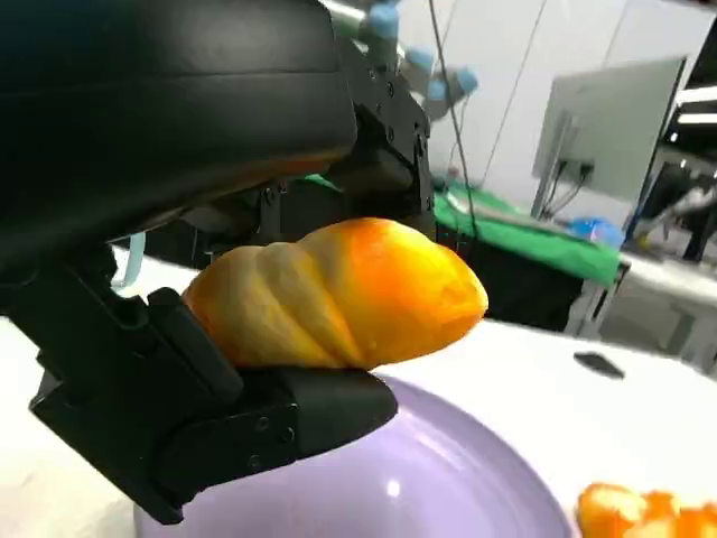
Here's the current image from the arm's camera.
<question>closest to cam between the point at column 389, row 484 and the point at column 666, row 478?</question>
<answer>point at column 389, row 484</answer>
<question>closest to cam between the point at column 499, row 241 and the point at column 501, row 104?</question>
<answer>point at column 499, row 241</answer>
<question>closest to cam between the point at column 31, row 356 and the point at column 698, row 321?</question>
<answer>point at column 31, row 356</answer>
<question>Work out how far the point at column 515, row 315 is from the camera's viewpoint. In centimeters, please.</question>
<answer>83.7</answer>
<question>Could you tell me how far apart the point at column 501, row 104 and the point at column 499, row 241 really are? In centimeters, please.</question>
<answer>160.2</answer>
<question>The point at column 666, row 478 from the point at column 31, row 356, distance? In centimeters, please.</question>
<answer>43.5</answer>
